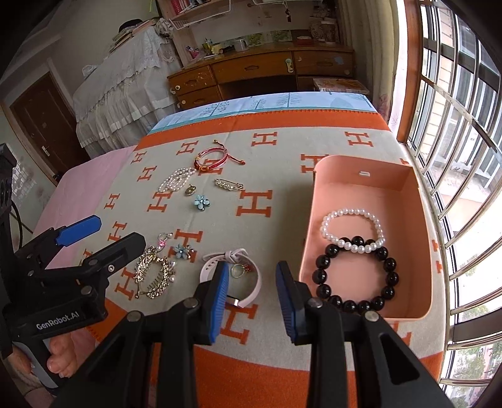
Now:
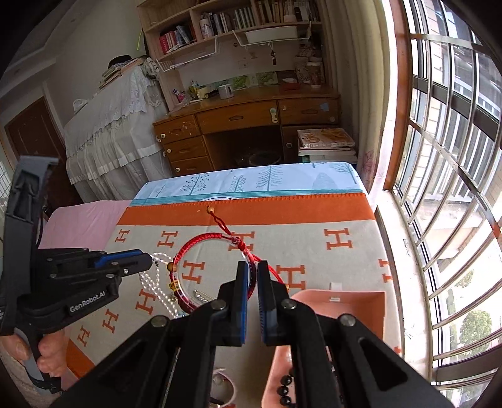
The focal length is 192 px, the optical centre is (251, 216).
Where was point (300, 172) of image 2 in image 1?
[318, 96]
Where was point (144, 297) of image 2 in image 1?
[158, 198]
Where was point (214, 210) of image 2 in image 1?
[235, 121]
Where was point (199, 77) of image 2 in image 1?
[212, 36]
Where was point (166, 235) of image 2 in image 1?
[186, 145]
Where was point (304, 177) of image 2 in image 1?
[322, 99]
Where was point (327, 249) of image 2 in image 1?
[349, 144]
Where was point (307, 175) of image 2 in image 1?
[324, 98]
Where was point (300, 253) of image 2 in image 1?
[323, 145]
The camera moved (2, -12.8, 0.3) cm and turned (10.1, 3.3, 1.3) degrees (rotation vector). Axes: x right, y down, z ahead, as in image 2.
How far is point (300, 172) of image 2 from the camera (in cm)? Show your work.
In image 1: (318, 96)
Lens distortion: too large to triangulate
Estimated depth ≈ 46.3 cm
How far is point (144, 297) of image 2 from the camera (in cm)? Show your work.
In image 1: (158, 198)
Lens distortion: too large to triangulate
Estimated depth ≈ 30.0 cm
